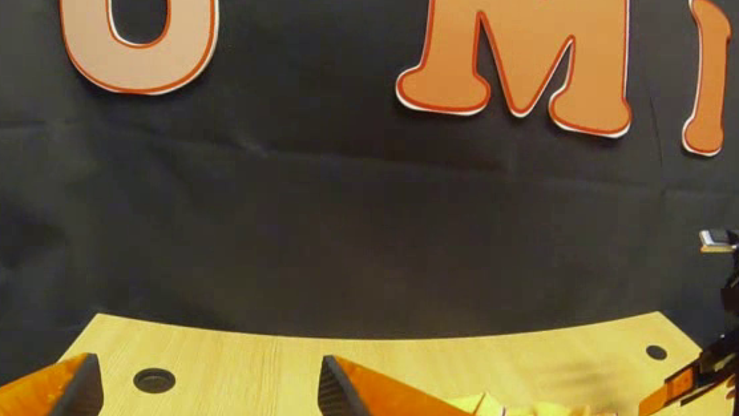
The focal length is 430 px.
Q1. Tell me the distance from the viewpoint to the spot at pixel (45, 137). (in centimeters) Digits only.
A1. 45.1

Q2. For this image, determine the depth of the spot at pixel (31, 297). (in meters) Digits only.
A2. 0.496

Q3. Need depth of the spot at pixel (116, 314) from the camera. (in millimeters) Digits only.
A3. 560

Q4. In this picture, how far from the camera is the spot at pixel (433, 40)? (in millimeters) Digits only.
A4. 481

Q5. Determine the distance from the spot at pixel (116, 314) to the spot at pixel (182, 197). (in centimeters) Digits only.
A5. 25.3

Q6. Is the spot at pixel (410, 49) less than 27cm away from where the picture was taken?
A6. no

